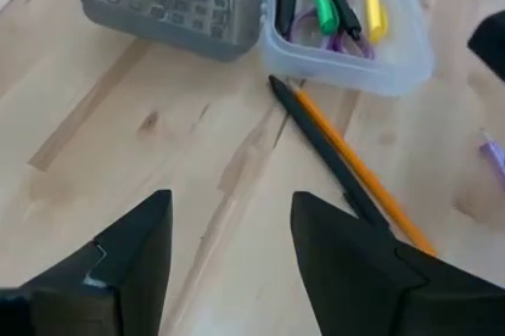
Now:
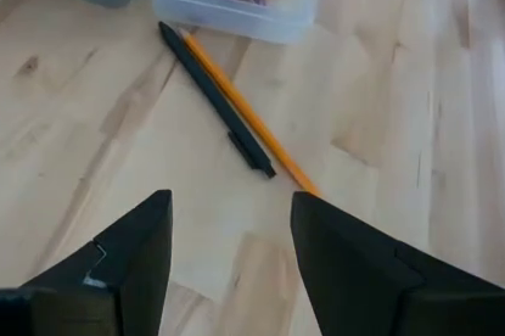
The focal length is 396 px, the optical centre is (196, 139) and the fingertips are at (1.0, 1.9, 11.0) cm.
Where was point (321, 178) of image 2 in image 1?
[443, 243]
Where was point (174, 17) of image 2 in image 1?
[284, 71]
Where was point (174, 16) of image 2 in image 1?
[284, 70]
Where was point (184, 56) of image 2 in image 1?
[295, 110]
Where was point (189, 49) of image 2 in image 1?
[299, 103]
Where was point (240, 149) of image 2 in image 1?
[356, 210]
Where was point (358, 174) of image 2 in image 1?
[484, 240]
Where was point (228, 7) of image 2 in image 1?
[338, 62]
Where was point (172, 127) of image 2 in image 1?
[287, 186]
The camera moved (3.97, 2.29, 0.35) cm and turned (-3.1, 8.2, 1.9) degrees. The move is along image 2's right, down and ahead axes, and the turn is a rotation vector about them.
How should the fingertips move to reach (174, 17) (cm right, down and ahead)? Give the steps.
Match in image 1: (284, 71)
Lens distortion: small
Corrected for the turn = (284, 71) rotated by (3.1, -8.2, -1.9) degrees = (224, 48)
Shift in x = 224 - 174 = 50 px
Pixels from centre = 224 - 196 = 28 px
Depth = (focal length · move right - pixels from centre · move ahead) / shift = (396 · 3.97 - 28 · 0.35) / 50 = (1572.12 - 9.8) / 50 = 1562.32 / 50 = 31.2 cm
Right of the camera = (x - centre x) · depth / focal length = (174 - 196) · 31.2 / 396 = -1.7 cm
Down from the camera = (y - centre y) · depth / focal length = (17 - 139) · 31.2 / 396 = -9.6 cm
Offset = (right, down, depth) - fingertips = (-1.7, -9.6, 31.2) - (1.0, 1.9, 11.0) = (-2.7, -11.5, 20.2) cm
Between the fingers? no
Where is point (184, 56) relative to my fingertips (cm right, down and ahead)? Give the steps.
Match in image 1: (295, 110)
Lens distortion: small
Corrected for the turn = (295, 110) rotated by (3.1, -8.2, -1.9) degrees = (236, 87)
Shift in x = 236 - 184 = 52 px
Pixels from centre = 236 - 196 = 40 px
Depth = (focal length · move right - pixels from centre · move ahead) / shift = (396 · 3.97 - 40 · 0.35) / 52 = (1572.12 - 14) / 52 = 1558.12 / 52 = 30.0 cm
Right of the camera = (x - centre x) · depth / focal length = (184 - 196) · 30.0 / 396 = -0.9 cm
Down from the camera = (y - centre y) · depth / focal length = (56 - 139) · 30.0 / 396 = -6.3 cm
Offset = (right, down, depth) - fingertips = (-0.9, -6.3, 30.0) - (1.0, 1.9, 11.0) = (-1.9, -8.2, 19.0) cm
Between the fingers? no
